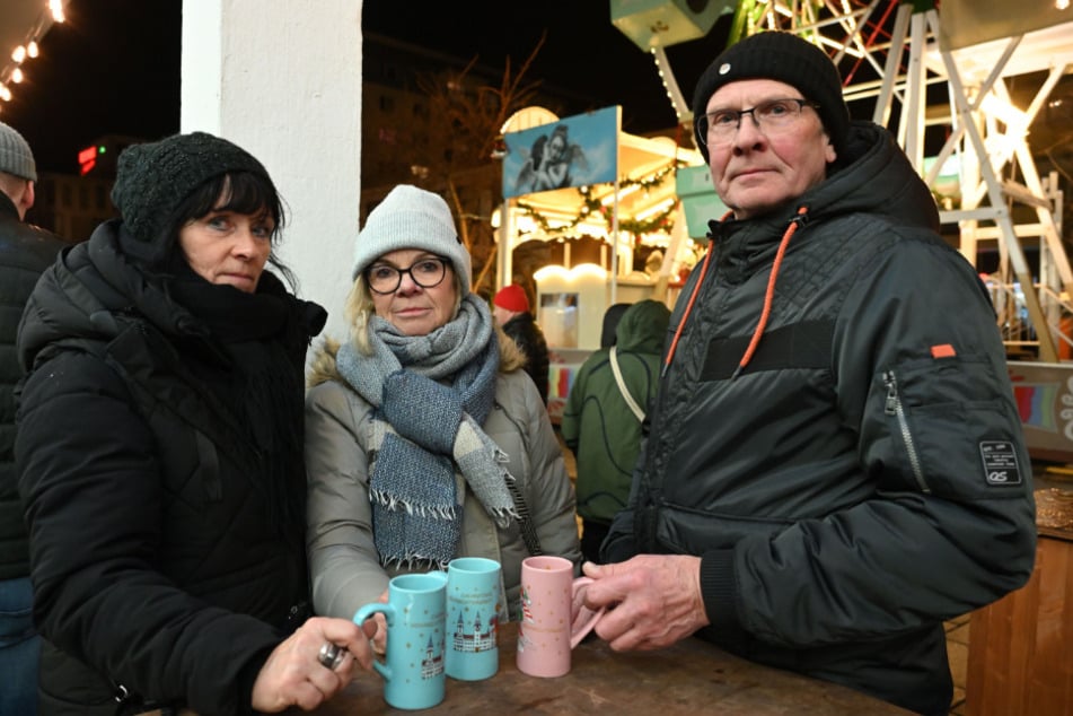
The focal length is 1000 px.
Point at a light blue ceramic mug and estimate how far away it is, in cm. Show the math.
Location: (412, 639)
Endpoints: (412, 708), (413, 574)
Apparent span = sqrt((413 - 412)**2 + (708 - 574)**2) = 134 px
True span ~ 14.9 cm
Depth = focal length * true span / apparent span = 1000 * 14.9 / 134 = 111.2 cm
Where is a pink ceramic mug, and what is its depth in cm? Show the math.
Location: (551, 616)
Endpoints: (546, 675), (555, 557)
Apparent span = sqrt((555 - 546)**2 + (675 - 557)**2) = 118 px
True span ~ 14.2 cm
Depth = focal length * true span / apparent span = 1000 * 14.2 / 118 = 120.3 cm
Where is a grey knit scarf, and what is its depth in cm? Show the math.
Location: (429, 433)
Endpoints: (427, 561), (463, 299)
Apparent span = sqrt((463 - 427)**2 + (561 - 299)**2) = 264 px
True span ~ 41.2 cm
Depth = focal length * true span / apparent span = 1000 * 41.2 / 264 = 156.1 cm
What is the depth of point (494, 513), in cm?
158.4
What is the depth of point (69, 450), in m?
1.13
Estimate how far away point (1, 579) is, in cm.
167.0
